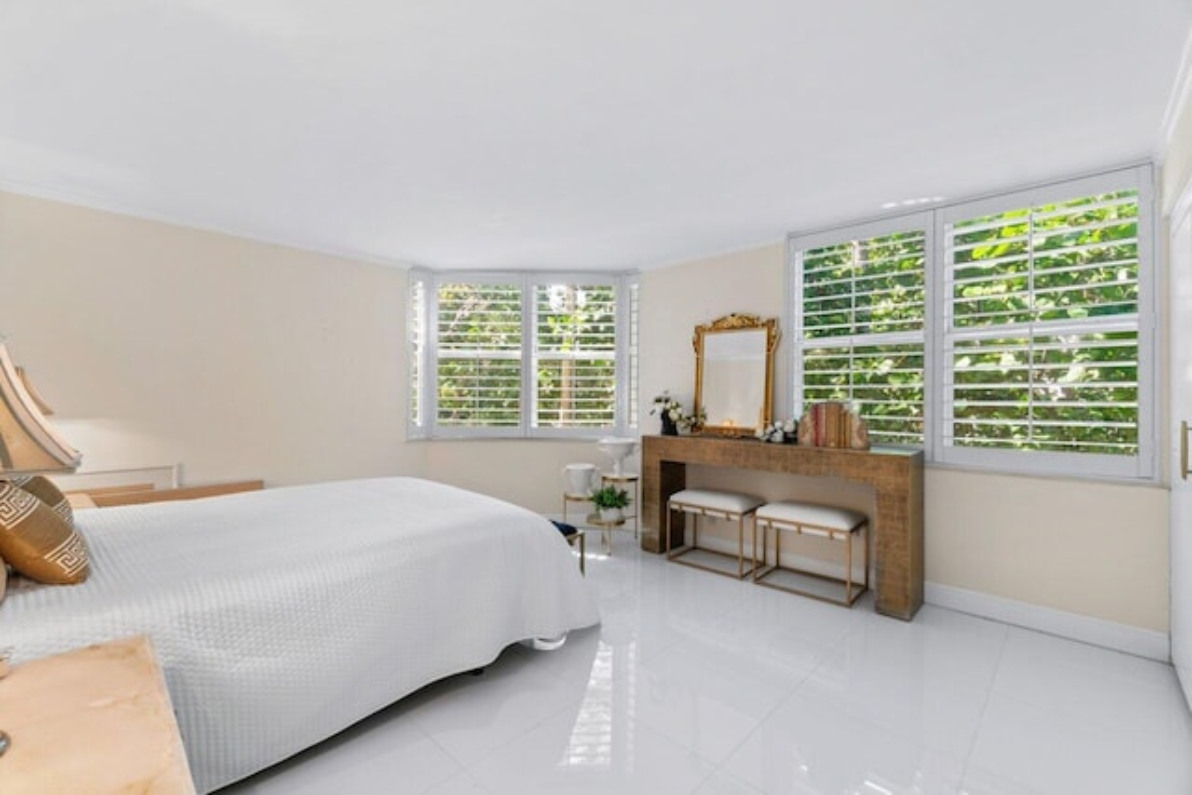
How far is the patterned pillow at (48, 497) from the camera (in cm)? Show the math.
Edges: (8, 479), (72, 522)
True size ≈ 27.8 cm
Size in pixels = √((72 - 8)² + (522 - 479)²) = 77 px
Focal length ≈ 550 px
Depth = focal length · true size / size in pixels = 550 · 27.8 / 77 = 198.6 cm
